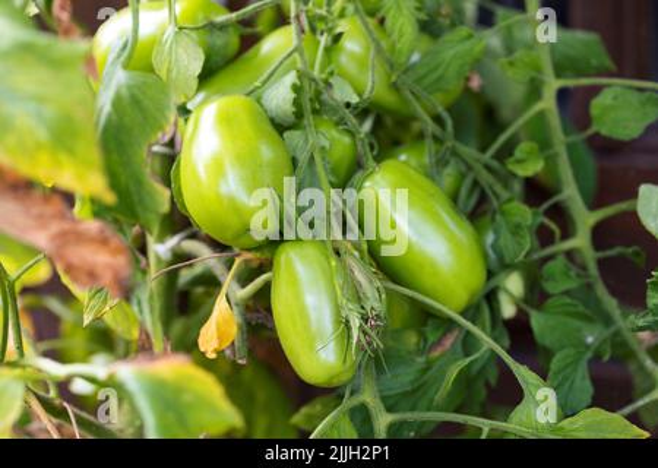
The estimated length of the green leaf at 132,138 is 3 inches.
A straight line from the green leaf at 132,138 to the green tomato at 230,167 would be 3 inches long.
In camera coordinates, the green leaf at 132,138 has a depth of 22 inches.
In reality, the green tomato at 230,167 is 2 inches wide.
